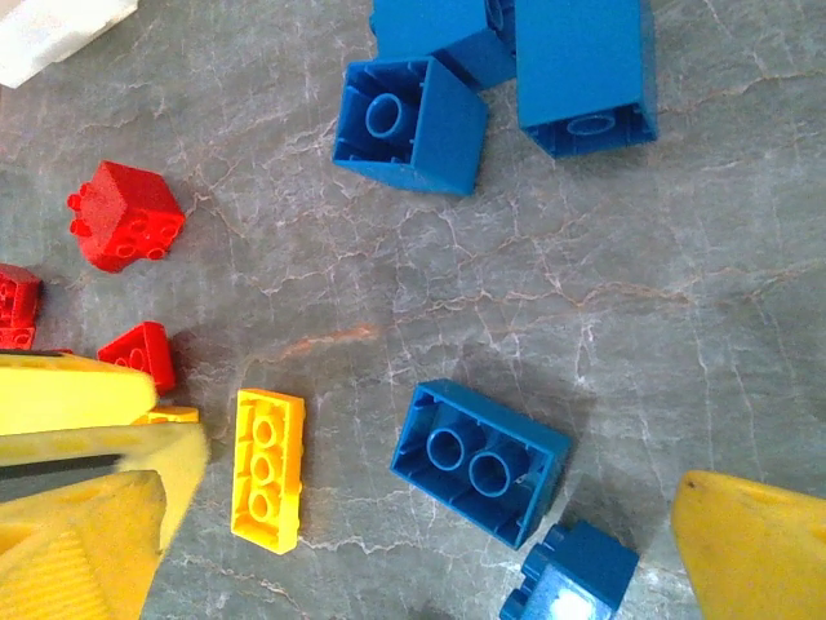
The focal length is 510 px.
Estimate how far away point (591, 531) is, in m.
0.15
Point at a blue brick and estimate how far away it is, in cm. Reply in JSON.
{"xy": [488, 461], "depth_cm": 15.6}
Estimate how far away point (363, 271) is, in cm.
20.4
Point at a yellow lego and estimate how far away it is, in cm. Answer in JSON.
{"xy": [271, 419], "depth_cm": 21.3}
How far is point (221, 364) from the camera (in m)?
0.25
